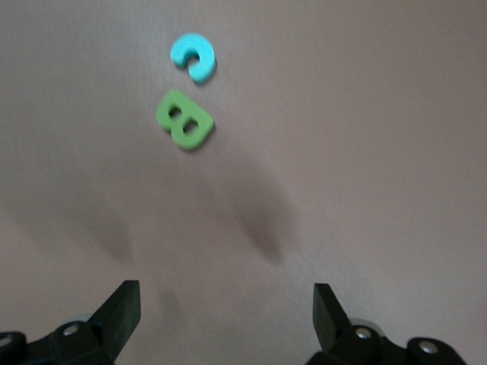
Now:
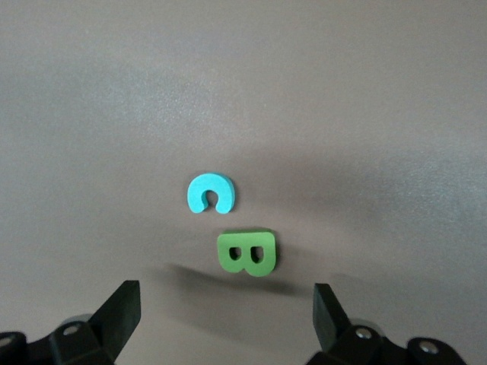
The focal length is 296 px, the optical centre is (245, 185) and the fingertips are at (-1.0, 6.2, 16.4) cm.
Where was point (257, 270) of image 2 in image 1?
[180, 139]
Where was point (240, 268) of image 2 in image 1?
[168, 125]
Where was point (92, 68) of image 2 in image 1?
out of view
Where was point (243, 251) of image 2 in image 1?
[181, 115]
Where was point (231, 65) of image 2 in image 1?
out of view
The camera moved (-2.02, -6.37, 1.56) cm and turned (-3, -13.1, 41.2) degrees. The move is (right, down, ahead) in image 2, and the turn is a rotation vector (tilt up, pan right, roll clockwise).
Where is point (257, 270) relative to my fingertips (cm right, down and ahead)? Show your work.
Match in image 1: (180, 139)
Lens distortion: small
Without the rotation = (180, 139) rotated by (3, 13.1, -41.2) degrees = (224, 156)
Parallax in y = 156 - 270 = -114 px
Pixels from centre = 156 - 185 = -29 px
Depth = (focal length · move down - pixels from centre · move ahead) / parallax = (296 · (-6.37) - (-29) · 1.56) / (-114) = (-1885.52 - (-45.24)) / (-114) = -1840.28 / (-114) = 16.1 cm
Right of the camera = (x - centre x) · depth / focal length = (257 - 245) · 16.1 / 296 = 0.7 cm
Down from the camera = (y - centre y) · depth / focal length = (270 - 185) · 16.1 / 296 = 4.6 cm
Offset = (right, down, depth) - fingertips = (0.7, 4.6, 16.1) - (-1.0, 6.2, 16.4) = (1.7, -1.6, -0.3) cm
Is that point where the fingertips would close? maybe
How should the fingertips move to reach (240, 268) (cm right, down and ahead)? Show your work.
Match in image 1: (168, 125)
Lens distortion: small
Without the rotation = (168, 125) rotated by (3, 13.1, -41.2) degrees = (207, 154)
Parallax in y = 154 - 268 = -114 px
Pixels from centre = 154 - 185 = -31 px
Depth = (focal length · move down - pixels from centre · move ahead) / parallax = (296 · (-6.37) - (-31) · 1.56) / (-114) = (-1885.52 - (-48.36)) / (-114) = -1837.16 / (-114) = 16.1 cm
Right of the camera = (x - centre x) · depth / focal length = (240 - 245) · 16.1 / 296 = -0.3 cm
Down from the camera = (y - centre y) · depth / focal length = (268 - 185) · 16.1 / 296 = 4.5 cm
Offset = (right, down, depth) - fingertips = (-0.3, 4.5, 16.1) - (-1.0, 6.2, 16.4) = (0.7, -1.7, -0.3) cm
Is that point where the fingertips would close? maybe
